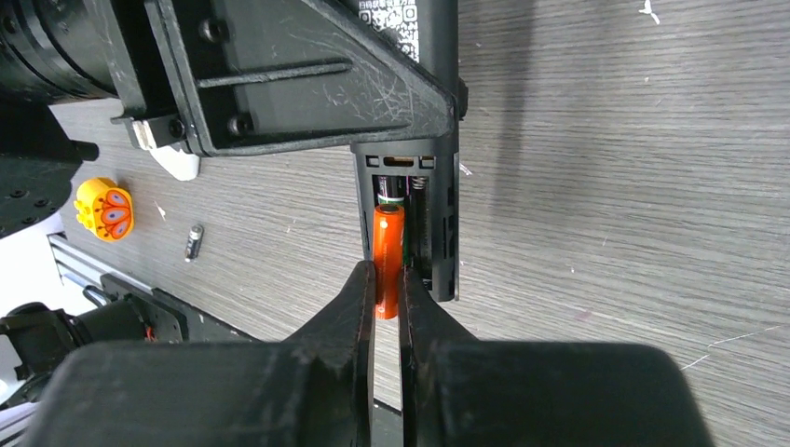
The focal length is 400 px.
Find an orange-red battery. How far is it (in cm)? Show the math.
Position in the image: (390, 214)
Edges: (388, 204), (388, 318)
Apparent span = 318 - 204 = 114 px
Physical span ≈ 4.0 cm
Depth = focal length * physical span / apparent span = 400 * 4.0 / 114 = 14.0 cm
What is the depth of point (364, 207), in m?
0.154
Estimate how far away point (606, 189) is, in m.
0.167
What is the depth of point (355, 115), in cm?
12.8
